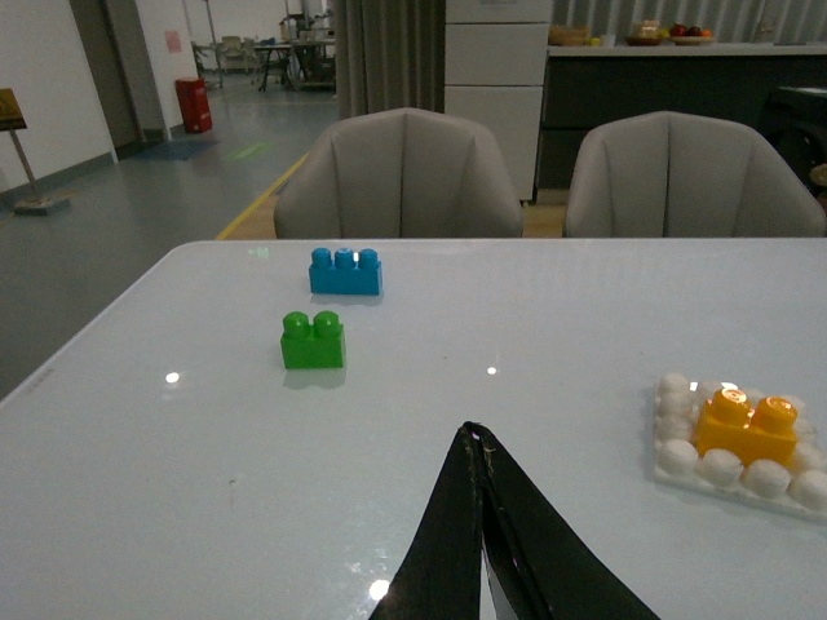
Query: What's the grasp width for the blue block at pixel (343,277)? Measure in cm. Answer in JSON.
Result: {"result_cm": 6.0}
Query: Could you tell me how long the blue block at pixel (343,277) is in the real world? Measure in cm. Answer in JSON.
Result: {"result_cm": 9.7}
Query: 9 centimetres: is the green block at pixel (314,345) wider than that? Answer in JSON.
Result: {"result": false}
Query: Find the depth of the blue block at pixel (343,277). Measure in cm. Answer in JSON.
Result: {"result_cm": 69.2}
